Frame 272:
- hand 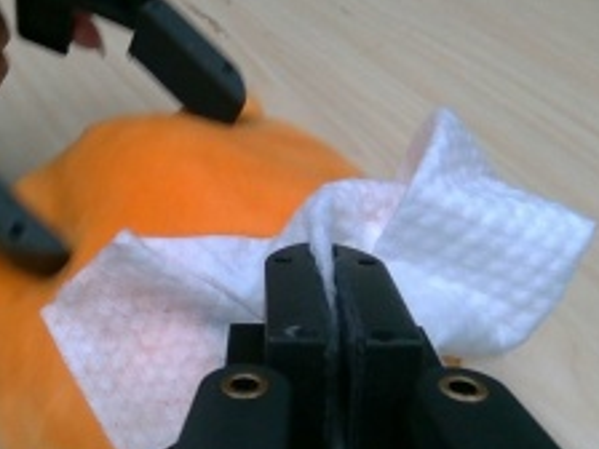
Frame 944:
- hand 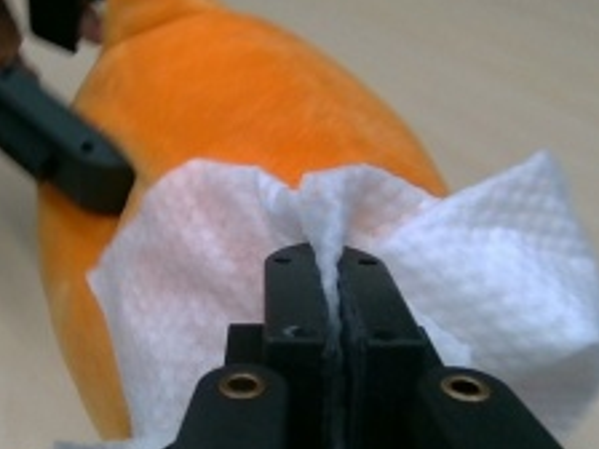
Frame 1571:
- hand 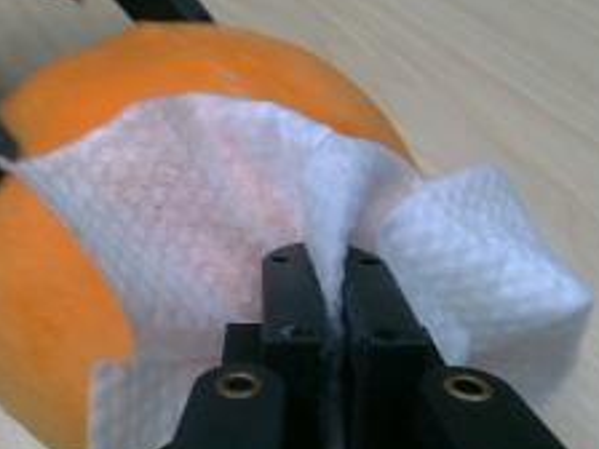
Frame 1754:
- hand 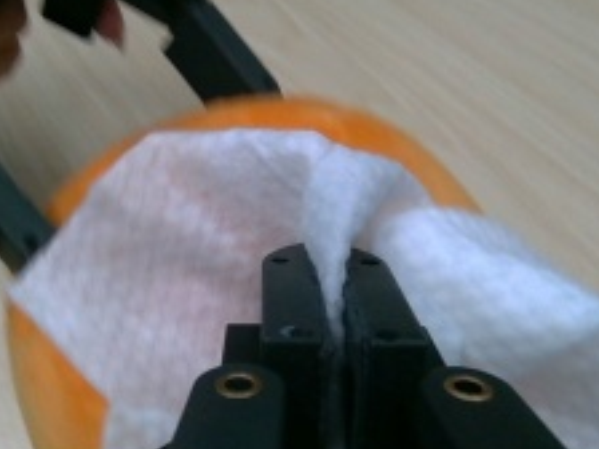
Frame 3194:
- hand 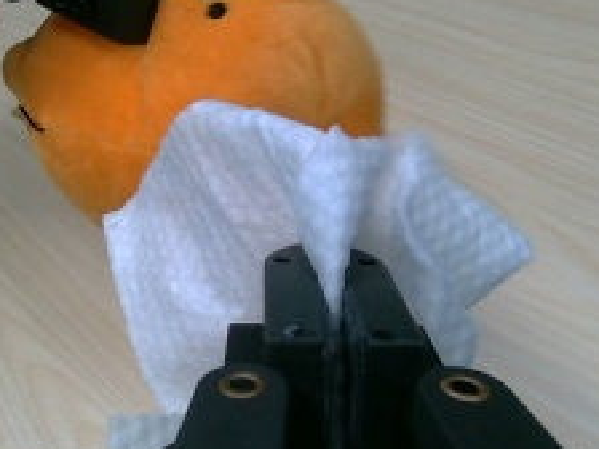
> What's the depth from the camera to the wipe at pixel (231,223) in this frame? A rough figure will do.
12 cm
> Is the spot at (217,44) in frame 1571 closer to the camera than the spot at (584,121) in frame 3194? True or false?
true
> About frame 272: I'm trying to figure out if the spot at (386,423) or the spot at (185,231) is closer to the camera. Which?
the spot at (386,423)
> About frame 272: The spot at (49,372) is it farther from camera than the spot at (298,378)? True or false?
true
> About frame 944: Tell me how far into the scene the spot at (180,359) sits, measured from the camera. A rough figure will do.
10 cm
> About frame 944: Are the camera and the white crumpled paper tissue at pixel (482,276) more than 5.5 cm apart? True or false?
true
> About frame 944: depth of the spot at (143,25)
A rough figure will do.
16 cm
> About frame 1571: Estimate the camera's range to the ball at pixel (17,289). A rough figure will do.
12 cm
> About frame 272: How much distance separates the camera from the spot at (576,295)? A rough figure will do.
24 cm
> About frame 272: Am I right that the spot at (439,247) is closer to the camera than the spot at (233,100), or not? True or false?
true
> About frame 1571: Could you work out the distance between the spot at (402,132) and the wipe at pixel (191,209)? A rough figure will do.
16 cm
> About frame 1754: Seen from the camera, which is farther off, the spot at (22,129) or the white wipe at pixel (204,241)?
the spot at (22,129)
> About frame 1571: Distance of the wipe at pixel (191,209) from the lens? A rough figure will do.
11 cm
